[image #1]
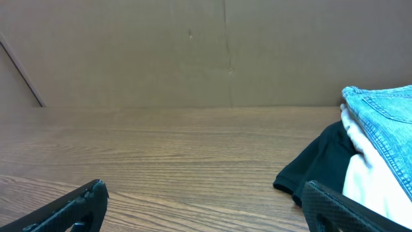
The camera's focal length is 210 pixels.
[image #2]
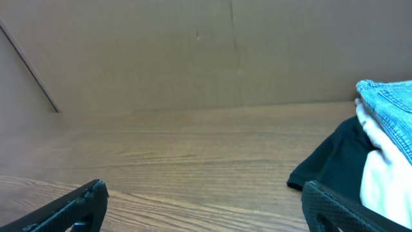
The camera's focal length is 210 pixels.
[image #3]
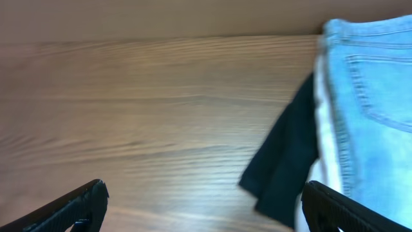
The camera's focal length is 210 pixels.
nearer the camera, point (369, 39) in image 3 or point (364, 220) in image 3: Point (364, 220) in image 3
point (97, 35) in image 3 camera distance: 505 millimeters
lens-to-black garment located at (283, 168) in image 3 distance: 338 millimeters
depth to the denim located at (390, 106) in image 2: 349 millimeters
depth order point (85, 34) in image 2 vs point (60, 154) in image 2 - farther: Point (85, 34) in image 2
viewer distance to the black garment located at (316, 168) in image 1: 333 millimeters
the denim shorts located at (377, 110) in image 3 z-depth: 299 millimeters
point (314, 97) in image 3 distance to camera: 369 millimeters
